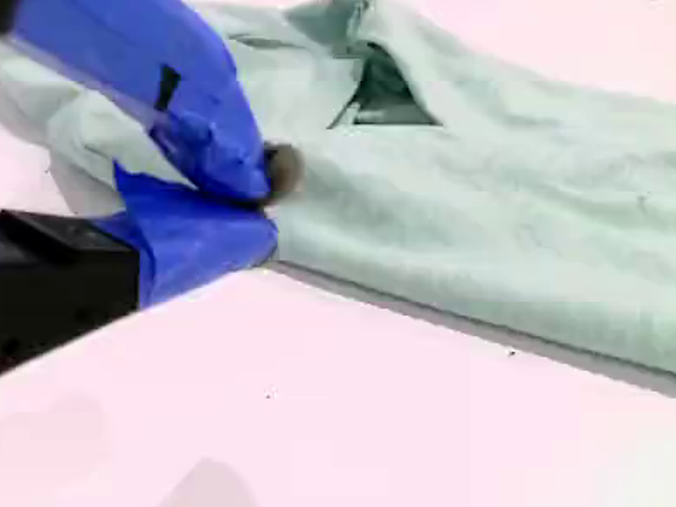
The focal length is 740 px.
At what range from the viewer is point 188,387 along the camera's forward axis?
0.526 ft

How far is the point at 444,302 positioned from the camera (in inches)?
6.82

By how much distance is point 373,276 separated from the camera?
0.181 meters

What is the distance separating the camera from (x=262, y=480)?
140 mm

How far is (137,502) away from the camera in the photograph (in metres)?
0.138

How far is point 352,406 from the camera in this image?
0.153 metres

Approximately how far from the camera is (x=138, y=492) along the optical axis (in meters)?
0.140

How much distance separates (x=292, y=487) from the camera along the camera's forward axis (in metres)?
0.139

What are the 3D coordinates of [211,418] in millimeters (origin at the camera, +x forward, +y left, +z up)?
(153, 26, -37)

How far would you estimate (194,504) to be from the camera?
137 millimetres

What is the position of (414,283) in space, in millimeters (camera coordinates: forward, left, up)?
(176, -18, -8)
